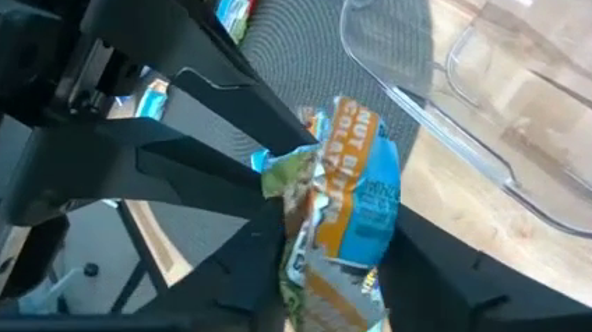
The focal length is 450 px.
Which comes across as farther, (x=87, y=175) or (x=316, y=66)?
(x=316, y=66)

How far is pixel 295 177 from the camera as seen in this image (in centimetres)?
9.9

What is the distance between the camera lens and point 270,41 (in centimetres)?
41.8

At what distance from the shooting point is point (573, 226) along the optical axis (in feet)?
0.82

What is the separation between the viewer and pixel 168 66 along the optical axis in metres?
0.12

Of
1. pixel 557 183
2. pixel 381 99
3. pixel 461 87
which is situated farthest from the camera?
pixel 381 99

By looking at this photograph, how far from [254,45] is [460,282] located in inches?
15.43

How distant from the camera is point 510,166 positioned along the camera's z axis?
0.28 meters

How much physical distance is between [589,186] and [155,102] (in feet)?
1.42

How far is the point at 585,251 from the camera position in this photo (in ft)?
0.81

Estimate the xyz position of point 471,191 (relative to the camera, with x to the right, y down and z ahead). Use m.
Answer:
(0.111, 0.016, 0.289)

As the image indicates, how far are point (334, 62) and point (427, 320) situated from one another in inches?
12.28

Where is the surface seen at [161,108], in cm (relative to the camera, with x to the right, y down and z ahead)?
(-15.4, -6.7, 52.0)

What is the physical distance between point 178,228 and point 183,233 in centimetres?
1.1

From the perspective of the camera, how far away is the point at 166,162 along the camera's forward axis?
129 millimetres

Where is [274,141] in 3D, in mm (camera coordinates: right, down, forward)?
(-6, -7, 124)

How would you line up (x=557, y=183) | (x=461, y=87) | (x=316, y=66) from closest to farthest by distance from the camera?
1. (x=557, y=183)
2. (x=461, y=87)
3. (x=316, y=66)

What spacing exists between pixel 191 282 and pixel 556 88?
0.865ft

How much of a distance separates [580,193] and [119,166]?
24.0 cm

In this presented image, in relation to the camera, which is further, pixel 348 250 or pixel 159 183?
pixel 159 183

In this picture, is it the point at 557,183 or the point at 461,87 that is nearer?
the point at 557,183

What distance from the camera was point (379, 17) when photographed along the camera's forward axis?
0.34m

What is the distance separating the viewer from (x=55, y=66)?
0.13 meters
